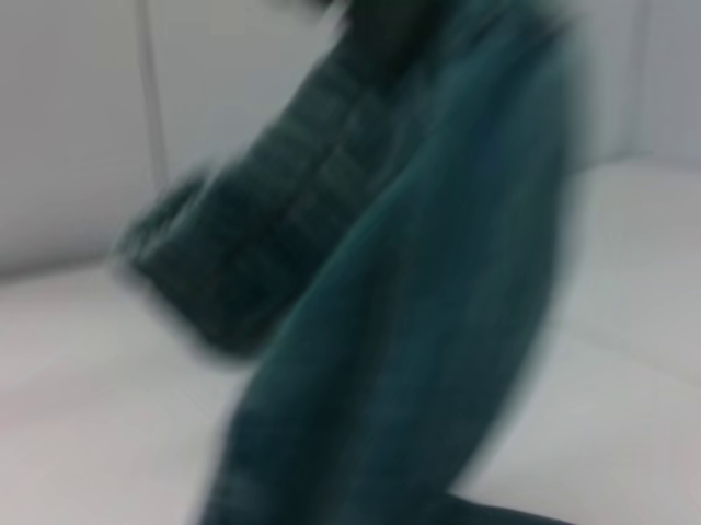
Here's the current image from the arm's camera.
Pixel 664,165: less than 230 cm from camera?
yes
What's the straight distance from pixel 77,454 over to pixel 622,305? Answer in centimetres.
40.3
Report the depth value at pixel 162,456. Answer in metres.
0.362
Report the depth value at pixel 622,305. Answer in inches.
20.8
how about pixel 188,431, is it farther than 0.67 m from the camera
no
